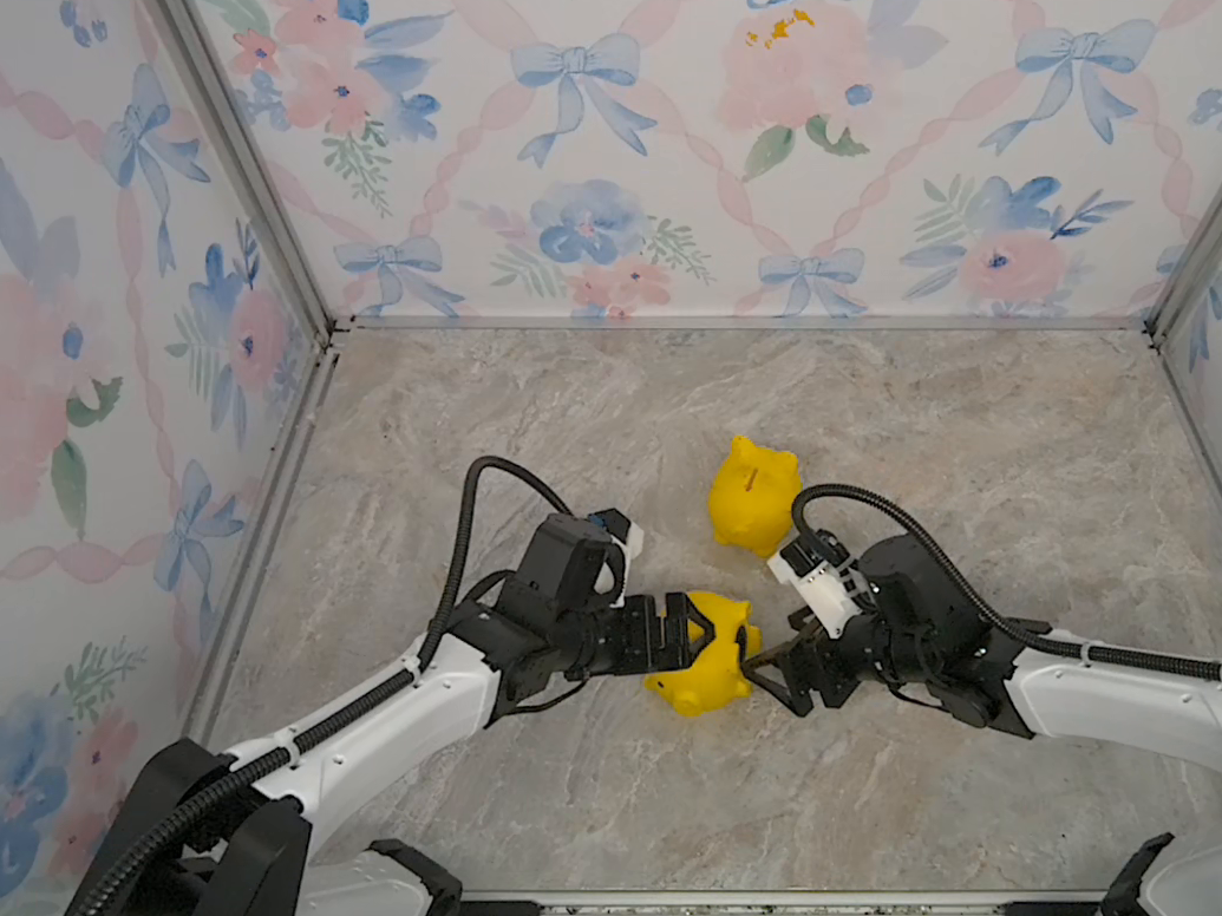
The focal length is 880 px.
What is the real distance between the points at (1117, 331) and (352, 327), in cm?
107.9
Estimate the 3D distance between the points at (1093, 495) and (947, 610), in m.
0.470
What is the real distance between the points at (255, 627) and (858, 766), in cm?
66.0
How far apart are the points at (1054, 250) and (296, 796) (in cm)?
108.9
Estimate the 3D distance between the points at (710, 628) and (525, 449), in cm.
38.6
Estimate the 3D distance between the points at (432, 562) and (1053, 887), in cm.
70.3
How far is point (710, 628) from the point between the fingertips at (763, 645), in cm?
6.9
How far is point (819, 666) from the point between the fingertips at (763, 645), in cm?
10.8
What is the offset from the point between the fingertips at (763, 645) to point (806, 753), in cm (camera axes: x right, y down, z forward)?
4.4, 10.9, 0.7
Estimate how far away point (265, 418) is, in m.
1.132
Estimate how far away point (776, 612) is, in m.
0.963
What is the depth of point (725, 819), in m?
0.832
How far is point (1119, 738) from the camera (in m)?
0.574
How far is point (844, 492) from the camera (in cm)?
65.9
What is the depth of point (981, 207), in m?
1.132
